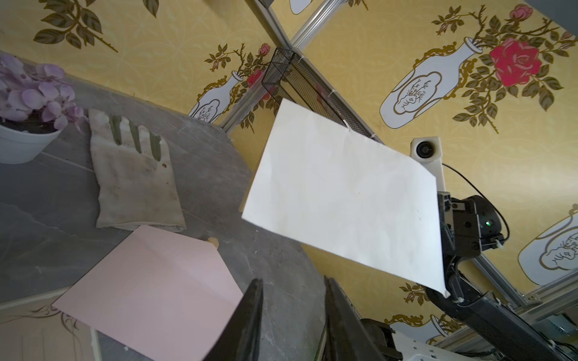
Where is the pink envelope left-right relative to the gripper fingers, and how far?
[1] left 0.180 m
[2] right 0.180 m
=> 1
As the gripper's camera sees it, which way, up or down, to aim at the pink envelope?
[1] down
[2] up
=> 1
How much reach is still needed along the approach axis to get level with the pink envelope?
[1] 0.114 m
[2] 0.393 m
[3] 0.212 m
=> 1
